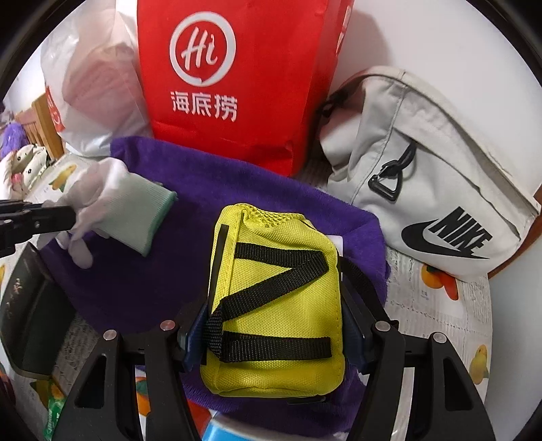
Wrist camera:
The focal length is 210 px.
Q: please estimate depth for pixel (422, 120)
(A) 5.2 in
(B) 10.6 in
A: A
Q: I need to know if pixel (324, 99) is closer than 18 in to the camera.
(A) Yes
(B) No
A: A
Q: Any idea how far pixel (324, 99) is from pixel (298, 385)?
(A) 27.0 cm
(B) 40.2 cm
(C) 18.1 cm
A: A
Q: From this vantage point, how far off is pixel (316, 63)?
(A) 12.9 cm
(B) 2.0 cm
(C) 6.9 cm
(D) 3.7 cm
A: A
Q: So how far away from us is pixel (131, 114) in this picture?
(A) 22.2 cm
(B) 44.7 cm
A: A
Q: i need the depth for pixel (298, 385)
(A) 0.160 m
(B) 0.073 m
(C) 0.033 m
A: B
